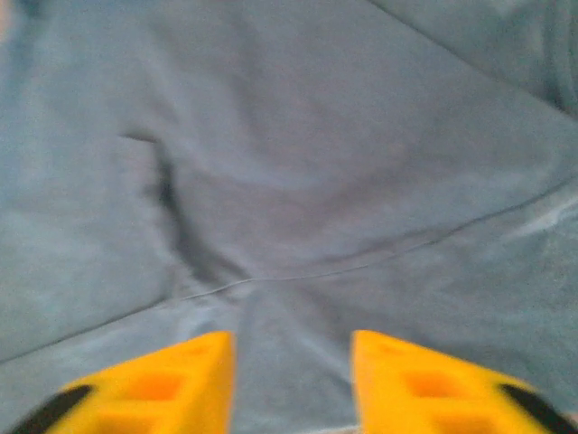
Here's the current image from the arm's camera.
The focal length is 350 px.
(1) Does the surface at (x=488, y=103) fall at a range of less than 10 centimetres from the camera? Reply YES or NO.
Solution: NO.
(2) Does the surface at (x=453, y=386) fall at a range of less than 12 centimetres from the camera? Reply YES or NO.
Solution: YES.
(3) Does the surface at (x=409, y=410) fall at a range of less than 9.2 centimetres from the camera? Reply YES or NO.
Solution: YES.
(4) Does the surface at (x=500, y=229) fall at a range of less than 10 centimetres from the camera? Reply YES or NO.
Solution: NO.
(5) Does the surface at (x=125, y=228) fall at a range of less than 20 centimetres from the camera? Reply YES or NO.
Solution: NO.
(6) Does the surface at (x=546, y=168) fall at a range of less than 33 centimetres from the camera? Reply YES or NO.
Solution: YES.
(7) Distance from the surface at (x=488, y=103) to the surface at (x=546, y=168)?
Solution: 3.6 centimetres.
